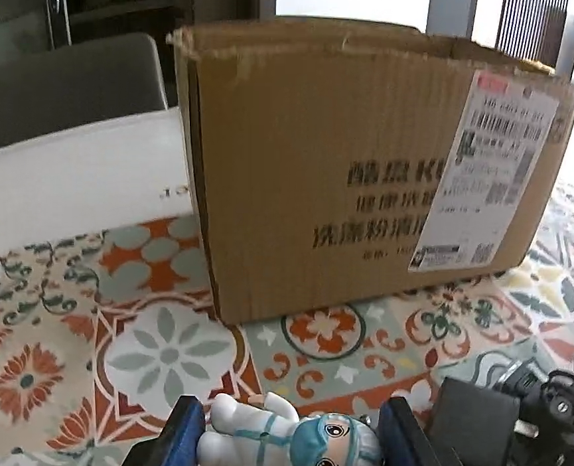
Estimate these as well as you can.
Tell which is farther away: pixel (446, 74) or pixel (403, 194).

As for pixel (446, 74) and pixel (403, 194), the farther away is pixel (403, 194).

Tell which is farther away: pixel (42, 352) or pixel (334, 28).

As for pixel (42, 352) and pixel (334, 28), the farther away is pixel (334, 28).

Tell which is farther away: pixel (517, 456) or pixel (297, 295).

As for pixel (517, 456) and pixel (297, 295), the farther away is pixel (297, 295).

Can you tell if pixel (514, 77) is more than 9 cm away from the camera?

Yes.

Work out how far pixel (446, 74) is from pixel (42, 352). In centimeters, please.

The segment joining pixel (446, 74) and pixel (42, 352) has a length of 27.3 cm.

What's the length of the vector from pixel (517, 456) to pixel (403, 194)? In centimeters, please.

The distance from pixel (517, 456) to pixel (403, 194) is 14.9 cm.

